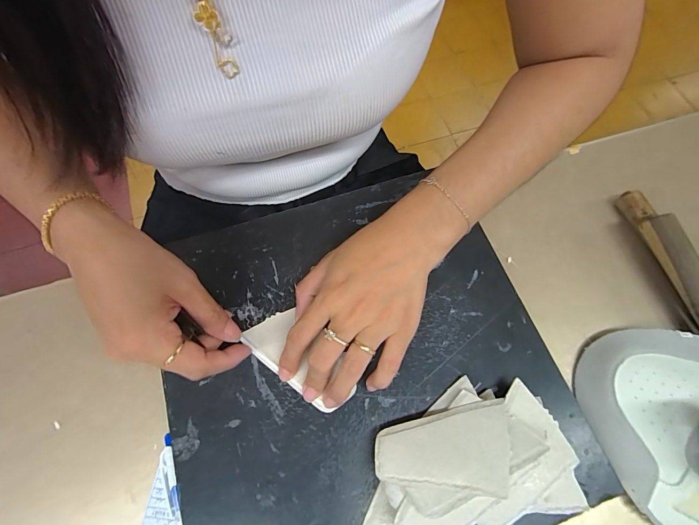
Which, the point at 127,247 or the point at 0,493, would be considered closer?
the point at 127,247

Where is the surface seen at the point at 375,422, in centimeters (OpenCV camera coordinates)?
(1.9, 12.2, 25.9)

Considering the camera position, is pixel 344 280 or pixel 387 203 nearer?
pixel 344 280

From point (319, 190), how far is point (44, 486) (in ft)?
1.082

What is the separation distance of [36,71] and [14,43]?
12 mm

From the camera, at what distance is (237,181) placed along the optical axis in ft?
0.990

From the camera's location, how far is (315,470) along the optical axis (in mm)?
245

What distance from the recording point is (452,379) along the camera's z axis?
0.270 m

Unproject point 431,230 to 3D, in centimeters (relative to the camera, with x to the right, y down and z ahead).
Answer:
(5.9, -2.3, 24.6)

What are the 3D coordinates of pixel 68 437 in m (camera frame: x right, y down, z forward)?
(-0.226, 0.141, 0.272)

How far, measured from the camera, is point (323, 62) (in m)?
0.189

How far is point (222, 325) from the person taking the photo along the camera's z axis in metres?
0.249

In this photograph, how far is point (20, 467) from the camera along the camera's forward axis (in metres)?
0.265

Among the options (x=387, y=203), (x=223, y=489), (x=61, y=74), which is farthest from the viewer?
(x=387, y=203)

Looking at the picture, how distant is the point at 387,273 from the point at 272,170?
0.470 feet

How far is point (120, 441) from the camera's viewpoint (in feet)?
0.885

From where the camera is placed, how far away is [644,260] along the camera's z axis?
335 millimetres

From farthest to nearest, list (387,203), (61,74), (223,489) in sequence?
(387,203), (223,489), (61,74)

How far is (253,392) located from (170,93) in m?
0.211

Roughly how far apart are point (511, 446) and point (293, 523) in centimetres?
15.6

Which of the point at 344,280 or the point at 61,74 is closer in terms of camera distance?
the point at 61,74

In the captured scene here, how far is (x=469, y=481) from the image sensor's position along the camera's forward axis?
21.6cm

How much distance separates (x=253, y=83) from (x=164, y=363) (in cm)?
17.6
